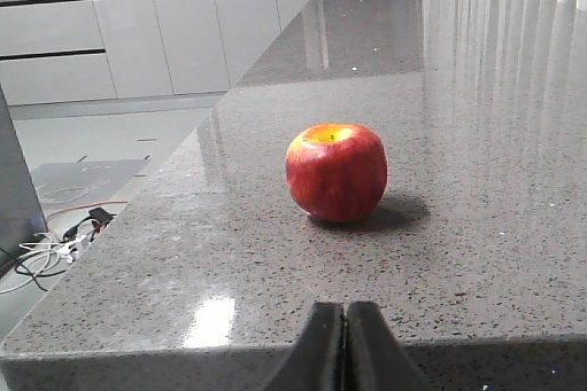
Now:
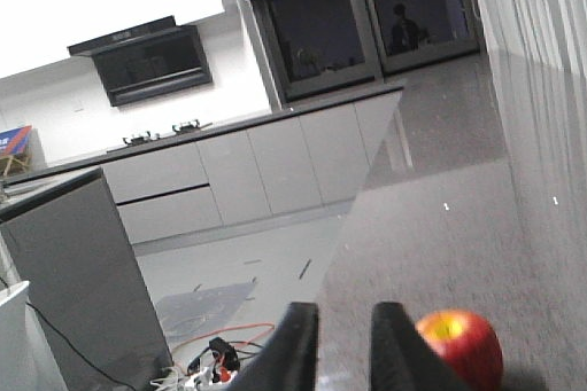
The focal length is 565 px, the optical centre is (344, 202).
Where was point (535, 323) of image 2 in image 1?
[427, 162]
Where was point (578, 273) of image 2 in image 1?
[477, 126]
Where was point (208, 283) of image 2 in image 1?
[94, 156]
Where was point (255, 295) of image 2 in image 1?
[146, 172]
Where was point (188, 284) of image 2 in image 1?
[72, 155]
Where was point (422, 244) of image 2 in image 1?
[322, 95]
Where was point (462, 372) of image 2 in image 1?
[341, 174]
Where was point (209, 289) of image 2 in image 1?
[95, 162]
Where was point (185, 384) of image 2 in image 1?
[59, 250]
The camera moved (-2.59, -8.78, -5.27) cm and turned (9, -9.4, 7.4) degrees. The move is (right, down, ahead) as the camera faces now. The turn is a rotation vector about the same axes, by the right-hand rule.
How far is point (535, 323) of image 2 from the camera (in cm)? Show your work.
In image 1: (427, 162)
Lens distortion: small
Without the rotation = (427, 162) rotated by (-9, 9.4, -7.4) degrees = (524, 234)
Shift in y = 234 - 323 = -89 px
Pixels from centre = 234 - 202 = 32 px
Depth = (focal length × move down - pixels from centre × move ahead) / shift = (565 × (-8.78) - 32 × (-5.27)) / (-89) = (-4960.7 - (-168.64)) / (-89) = -4792.06 / (-89) = 53.8 cm
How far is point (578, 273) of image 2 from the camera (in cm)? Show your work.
In image 1: (477, 126)
Lens distortion: small
Without the rotation = (477, 126) rotated by (-9, 9.4, -7.4) degrees = (572, 190)
Shift in y = 190 - 273 = -83 px
Pixels from centre = 190 - 202 = -12 px
Depth = (focal length × move down - pixels from centre × move ahead) / shift = (565 × (-8.78) - (-12) × (-5.27)) / (-83) = (-4960.7 - 63.24) / (-83) = -5023.94 / (-83) = 60.5 cm
